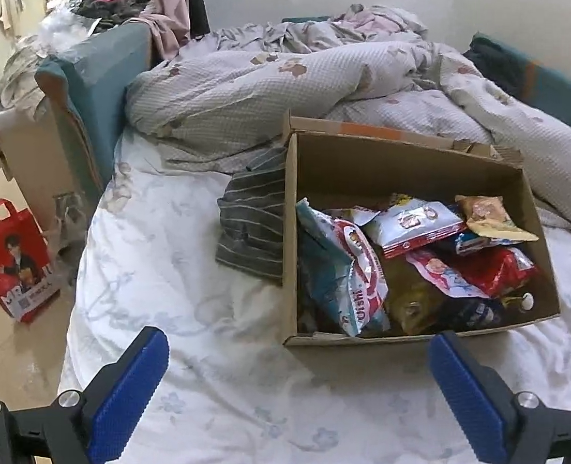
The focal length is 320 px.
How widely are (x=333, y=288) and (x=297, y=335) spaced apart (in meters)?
0.052

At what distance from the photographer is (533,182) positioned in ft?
1.484

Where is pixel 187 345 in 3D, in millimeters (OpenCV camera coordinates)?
(-96, 109, 284)

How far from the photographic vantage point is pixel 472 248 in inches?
10.95

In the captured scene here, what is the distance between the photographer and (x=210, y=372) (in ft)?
0.874

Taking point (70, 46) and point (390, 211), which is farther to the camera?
point (70, 46)

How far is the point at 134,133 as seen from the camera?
556 millimetres

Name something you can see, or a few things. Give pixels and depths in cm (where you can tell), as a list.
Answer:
- red shopping bag (17, 262)
- open cardboard box (400, 164): 31.8 cm
- striped grey garment (252, 221): 35.6 cm
- orange-yellow snack pack (490, 216): 27.4 cm
- white bed sheet (203, 365): 27.0 cm
- rumpled quilt (348, 81): 49.6 cm

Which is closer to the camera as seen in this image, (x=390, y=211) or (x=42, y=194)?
(x=390, y=211)

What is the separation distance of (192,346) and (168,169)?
12.73 inches

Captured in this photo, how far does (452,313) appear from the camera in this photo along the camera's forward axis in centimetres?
28.8

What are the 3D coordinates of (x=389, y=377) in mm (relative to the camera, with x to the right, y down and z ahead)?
(99, 140, 272)

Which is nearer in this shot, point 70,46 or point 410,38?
point 70,46

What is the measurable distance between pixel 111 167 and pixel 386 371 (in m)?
0.528

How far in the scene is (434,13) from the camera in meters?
1.336

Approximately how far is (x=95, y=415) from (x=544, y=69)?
1.472 metres

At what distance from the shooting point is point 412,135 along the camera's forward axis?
0.465 m

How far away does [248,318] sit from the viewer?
315 millimetres
